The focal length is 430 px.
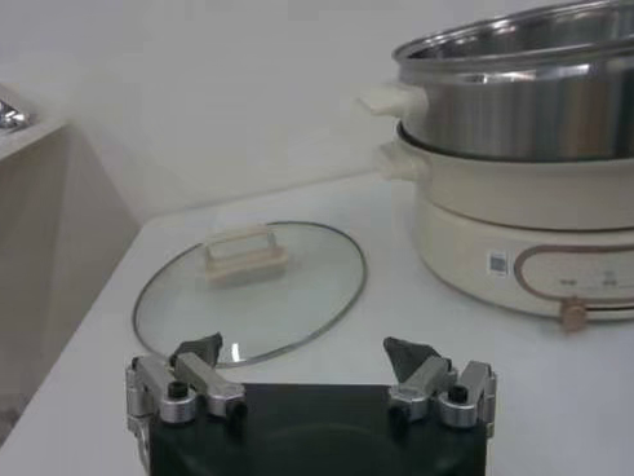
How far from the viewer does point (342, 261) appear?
1.664ft

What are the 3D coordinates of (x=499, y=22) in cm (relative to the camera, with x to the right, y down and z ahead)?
(19.8, -23.4, 47.4)

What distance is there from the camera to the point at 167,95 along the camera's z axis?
0.660m

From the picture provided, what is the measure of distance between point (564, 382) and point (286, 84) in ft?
1.773

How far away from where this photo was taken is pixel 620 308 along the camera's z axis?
0.336m

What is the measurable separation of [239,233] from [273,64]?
0.310 meters

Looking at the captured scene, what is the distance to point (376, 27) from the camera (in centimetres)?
63.5

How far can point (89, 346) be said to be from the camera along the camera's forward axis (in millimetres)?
453

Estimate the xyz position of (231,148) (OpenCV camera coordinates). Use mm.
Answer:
(-145, -151, 711)

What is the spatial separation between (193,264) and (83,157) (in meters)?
0.317

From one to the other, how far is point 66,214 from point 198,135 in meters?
0.294

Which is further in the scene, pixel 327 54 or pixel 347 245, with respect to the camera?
pixel 327 54

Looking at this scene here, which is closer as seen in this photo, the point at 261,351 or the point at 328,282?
the point at 261,351

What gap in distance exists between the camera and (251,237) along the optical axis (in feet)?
1.618

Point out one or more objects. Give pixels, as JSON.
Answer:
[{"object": "glass lid", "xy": [251, 291]}]

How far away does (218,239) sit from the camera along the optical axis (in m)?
0.485

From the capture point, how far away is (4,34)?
23.48 inches

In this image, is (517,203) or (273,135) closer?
(517,203)
